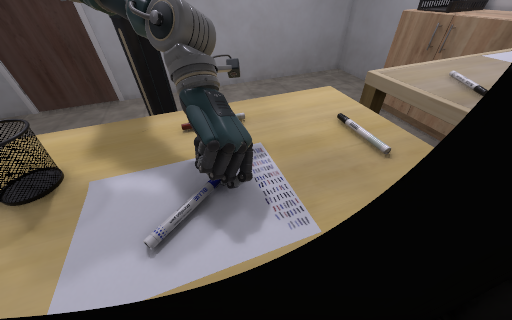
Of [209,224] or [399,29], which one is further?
[399,29]

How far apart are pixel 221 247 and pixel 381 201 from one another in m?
0.26

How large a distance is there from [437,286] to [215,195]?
0.27 m

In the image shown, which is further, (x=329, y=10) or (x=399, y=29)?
(x=329, y=10)

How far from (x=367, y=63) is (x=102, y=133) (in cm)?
296.4

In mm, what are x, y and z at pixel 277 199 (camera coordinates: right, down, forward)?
(31, 57, 305)

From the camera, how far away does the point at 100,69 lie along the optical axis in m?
2.21

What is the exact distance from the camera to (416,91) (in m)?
0.52

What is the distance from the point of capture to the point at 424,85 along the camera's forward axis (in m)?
0.54

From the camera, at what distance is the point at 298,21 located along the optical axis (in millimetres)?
2540

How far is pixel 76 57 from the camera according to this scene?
6.853 ft

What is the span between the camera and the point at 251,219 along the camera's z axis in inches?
11.02

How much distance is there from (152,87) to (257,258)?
102.4cm

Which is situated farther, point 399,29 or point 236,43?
point 236,43

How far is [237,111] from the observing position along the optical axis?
1.709 ft

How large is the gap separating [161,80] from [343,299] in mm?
1189

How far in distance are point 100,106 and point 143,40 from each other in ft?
6.25

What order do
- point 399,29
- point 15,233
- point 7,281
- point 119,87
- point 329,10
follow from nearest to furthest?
point 7,281
point 15,233
point 399,29
point 119,87
point 329,10

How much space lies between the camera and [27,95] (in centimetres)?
214.6

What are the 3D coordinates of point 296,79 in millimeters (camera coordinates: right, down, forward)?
(540, -1074, 2805)

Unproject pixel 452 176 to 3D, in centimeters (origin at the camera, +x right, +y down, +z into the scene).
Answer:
(1.8, 0.2, 2.0)

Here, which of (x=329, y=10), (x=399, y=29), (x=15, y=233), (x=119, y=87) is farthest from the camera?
(x=329, y=10)

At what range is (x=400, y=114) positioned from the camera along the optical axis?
192.3 cm
